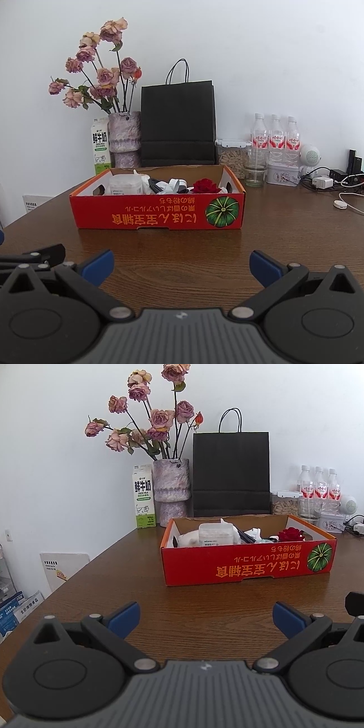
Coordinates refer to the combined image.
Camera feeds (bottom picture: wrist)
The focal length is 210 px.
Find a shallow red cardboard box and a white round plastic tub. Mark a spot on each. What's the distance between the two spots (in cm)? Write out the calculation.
Shallow red cardboard box: pixel (248, 563), depth: about 34.8 cm
White round plastic tub: pixel (216, 535), depth: about 38.7 cm
Difference across the image: about 7.2 cm
Depth difference = 38.7 - 34.8 = 3.9 cm
Total distance = sqrt(difference across the image^2 + depth difference^2) = sqrt(7.2^2 + 3.9^2) = 8.2 cm
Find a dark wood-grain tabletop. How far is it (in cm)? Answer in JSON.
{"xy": [214, 611], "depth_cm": 29.1}
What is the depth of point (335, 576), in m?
0.360
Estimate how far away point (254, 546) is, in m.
0.336
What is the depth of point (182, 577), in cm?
34.9
